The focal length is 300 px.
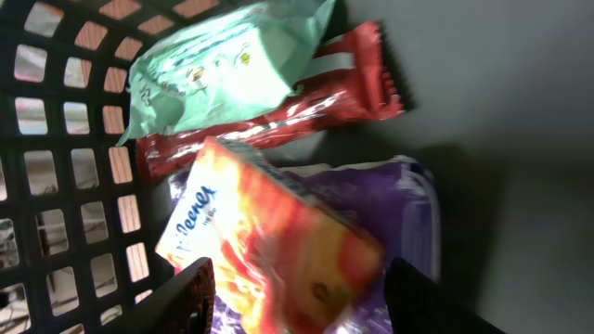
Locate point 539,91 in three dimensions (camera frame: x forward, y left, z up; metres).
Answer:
(0.130, -0.105, 0.033)

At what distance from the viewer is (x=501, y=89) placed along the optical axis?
135mm

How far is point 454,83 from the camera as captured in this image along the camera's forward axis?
0.143m

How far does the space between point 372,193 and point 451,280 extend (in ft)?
0.259

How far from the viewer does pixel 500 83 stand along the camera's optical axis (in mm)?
135

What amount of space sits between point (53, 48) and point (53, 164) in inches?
2.61

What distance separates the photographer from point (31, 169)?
0.167m

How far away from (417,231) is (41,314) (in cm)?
20.3

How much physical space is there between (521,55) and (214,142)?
0.137 meters

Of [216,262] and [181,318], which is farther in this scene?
[216,262]

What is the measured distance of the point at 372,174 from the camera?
11.5cm

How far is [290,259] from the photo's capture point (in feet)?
0.319

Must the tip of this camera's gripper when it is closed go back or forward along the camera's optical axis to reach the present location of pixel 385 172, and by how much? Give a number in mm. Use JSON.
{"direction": "forward", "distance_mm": 19}

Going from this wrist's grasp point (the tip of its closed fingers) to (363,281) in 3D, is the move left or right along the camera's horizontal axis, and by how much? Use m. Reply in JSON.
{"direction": "right", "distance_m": 0.021}

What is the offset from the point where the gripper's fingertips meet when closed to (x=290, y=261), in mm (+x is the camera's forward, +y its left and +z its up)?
(2, 2, 4)

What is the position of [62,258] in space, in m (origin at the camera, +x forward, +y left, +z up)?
(0.176, 0.140, -0.054)

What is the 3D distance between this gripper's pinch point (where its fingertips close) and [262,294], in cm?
1.4

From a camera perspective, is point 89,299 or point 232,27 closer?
point 232,27

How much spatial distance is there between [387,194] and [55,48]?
0.196 metres

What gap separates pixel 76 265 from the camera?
0.181 m

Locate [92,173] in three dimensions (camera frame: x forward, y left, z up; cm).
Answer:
(19.4, 13.5, -0.4)

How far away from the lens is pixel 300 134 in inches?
6.74

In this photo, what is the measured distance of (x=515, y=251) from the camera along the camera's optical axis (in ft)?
0.455

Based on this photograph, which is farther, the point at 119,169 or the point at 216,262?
the point at 119,169

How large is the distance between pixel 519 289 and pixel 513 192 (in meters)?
0.046

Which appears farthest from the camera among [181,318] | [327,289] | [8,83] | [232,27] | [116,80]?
[116,80]

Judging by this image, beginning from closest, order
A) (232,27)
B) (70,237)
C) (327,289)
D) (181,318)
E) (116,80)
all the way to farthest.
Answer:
(181,318)
(327,289)
(232,27)
(70,237)
(116,80)
